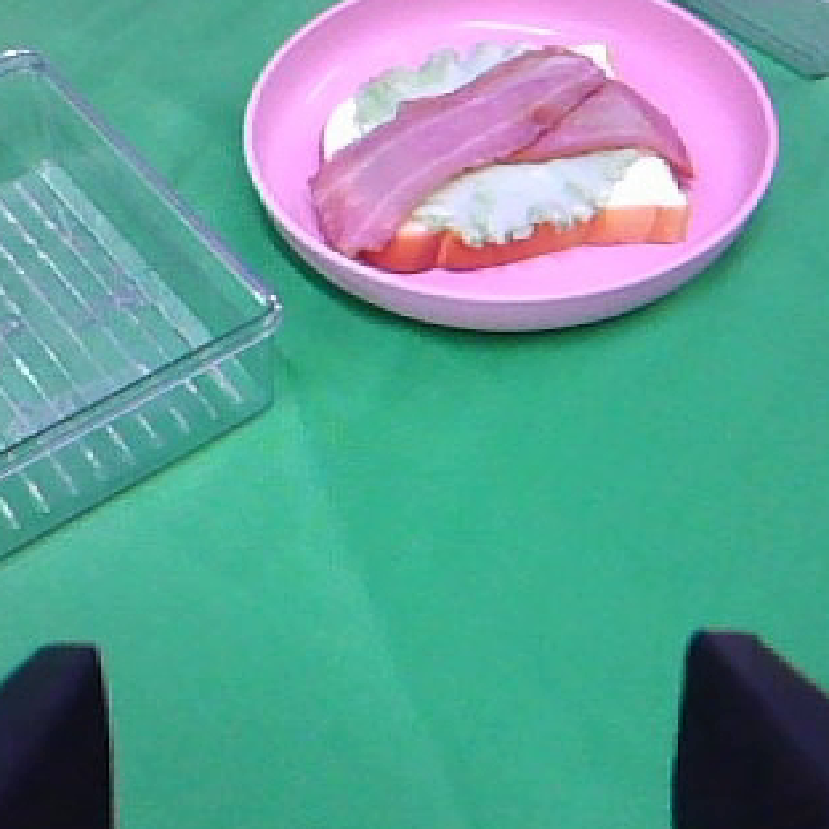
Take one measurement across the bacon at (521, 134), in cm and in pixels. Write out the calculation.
True span ≈ 13.8 cm
Endpoints: (312, 182), (648, 106)
Span in the image = √((648 − 312)² + (182 − 106)²) = 344 px
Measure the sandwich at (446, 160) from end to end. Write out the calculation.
True span ≈ 14.6 cm
Endpoints: (312, 178), (676, 130)
Span in the image = √((676 − 312)² + (178 − 130)²) = 367 px
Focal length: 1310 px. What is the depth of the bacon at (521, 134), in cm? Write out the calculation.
Depth = focal length × true span ÷ span in the image = 1310 × 13.8 ÷ 344 = 52.6 cm
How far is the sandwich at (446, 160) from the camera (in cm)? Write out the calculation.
Depth = focal length × true span ÷ span in the image = 1310 × 14.6 ÷ 367 = 52.1 cm
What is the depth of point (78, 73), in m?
0.605
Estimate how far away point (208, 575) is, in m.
0.426
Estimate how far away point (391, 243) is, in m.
0.497
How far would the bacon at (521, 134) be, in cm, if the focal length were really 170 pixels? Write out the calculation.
Depth = focal length × true span ÷ span in the image = 170 × 13.8 ÷ 344 = 6.8 cm
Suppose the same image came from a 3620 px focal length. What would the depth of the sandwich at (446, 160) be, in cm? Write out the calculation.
Depth = focal length × true span ÷ span in the image = 3620 × 14.6 ÷ 367 = 144.0 cm
